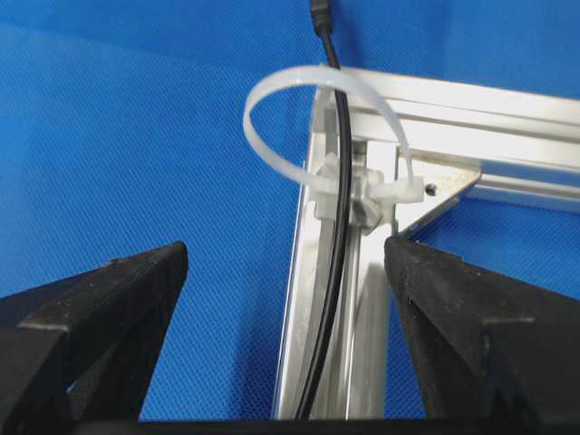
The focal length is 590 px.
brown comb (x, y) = not found
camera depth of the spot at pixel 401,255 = 15 cm
